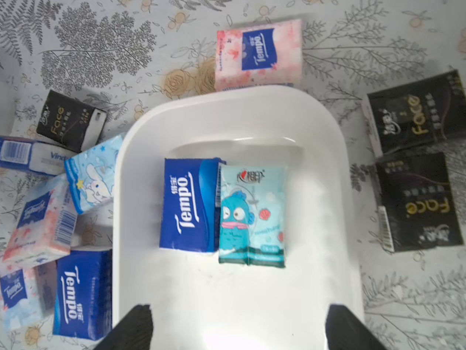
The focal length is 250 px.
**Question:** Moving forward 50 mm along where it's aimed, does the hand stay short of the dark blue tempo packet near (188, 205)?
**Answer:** Yes

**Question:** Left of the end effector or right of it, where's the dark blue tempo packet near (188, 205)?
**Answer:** Left, no doubt.

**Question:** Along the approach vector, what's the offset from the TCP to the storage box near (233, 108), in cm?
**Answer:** 12.5 cm in the pointing direction.

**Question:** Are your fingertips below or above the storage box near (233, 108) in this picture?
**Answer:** The fingertips appear below the storage box near (233, 108) in the picture.

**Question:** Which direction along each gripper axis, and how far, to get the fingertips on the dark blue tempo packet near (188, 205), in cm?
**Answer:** Move the gripper 4.2 cm left, 2.1 cm down and 10.8 cm forward.

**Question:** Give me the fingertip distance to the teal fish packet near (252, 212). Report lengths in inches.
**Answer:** About 3.9 in.

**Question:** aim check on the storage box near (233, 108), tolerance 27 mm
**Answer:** No

